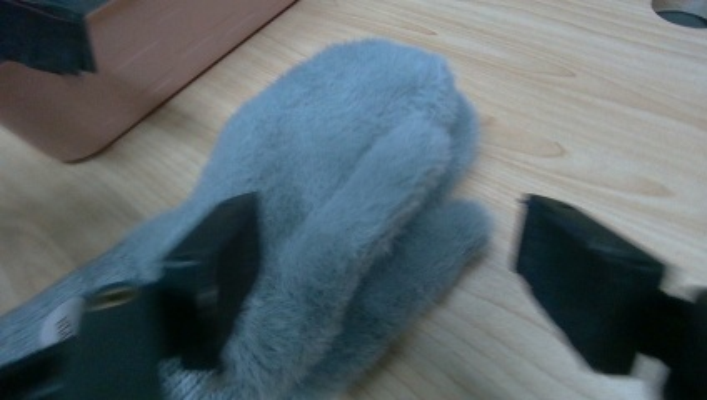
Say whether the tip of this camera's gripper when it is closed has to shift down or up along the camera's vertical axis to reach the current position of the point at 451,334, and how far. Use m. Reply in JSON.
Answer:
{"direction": "down", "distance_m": 0.049}

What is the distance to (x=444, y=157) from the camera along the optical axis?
0.13m

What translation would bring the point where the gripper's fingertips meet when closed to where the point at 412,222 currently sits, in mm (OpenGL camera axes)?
(17, -1, -45)

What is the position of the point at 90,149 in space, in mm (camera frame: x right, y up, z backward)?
(-169, 34, -233)

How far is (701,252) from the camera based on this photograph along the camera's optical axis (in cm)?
16.1

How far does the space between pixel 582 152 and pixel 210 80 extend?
0.25 meters

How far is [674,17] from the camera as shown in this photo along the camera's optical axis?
9.66 inches

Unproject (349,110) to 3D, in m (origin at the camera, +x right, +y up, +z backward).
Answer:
(-0.001, 0.037, -0.150)

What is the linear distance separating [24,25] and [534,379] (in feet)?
0.73

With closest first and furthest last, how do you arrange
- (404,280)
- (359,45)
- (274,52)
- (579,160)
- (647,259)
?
(647,259) < (404,280) < (359,45) < (579,160) < (274,52)

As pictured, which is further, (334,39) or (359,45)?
(334,39)

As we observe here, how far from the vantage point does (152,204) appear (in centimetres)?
21.1

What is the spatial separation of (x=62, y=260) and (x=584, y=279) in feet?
0.79

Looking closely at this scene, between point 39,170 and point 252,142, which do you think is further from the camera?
point 39,170

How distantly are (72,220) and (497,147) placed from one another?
0.821ft

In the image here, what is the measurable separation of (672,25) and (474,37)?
0.419 ft

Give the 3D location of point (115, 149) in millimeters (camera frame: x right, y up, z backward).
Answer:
(-157, 34, -239)

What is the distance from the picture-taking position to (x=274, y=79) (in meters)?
0.26

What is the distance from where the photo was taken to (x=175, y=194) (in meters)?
0.21

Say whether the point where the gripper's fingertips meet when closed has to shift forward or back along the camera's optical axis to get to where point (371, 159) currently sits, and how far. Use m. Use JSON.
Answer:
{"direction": "forward", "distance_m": 0.023}

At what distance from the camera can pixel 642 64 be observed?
226mm

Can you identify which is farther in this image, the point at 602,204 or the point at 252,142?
the point at 602,204

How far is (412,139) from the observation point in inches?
5.20

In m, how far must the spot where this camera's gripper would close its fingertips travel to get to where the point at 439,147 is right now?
0.04

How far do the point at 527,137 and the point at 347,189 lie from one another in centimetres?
12.9

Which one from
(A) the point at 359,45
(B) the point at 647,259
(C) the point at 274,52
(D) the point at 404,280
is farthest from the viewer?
(C) the point at 274,52

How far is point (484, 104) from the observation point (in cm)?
22.3
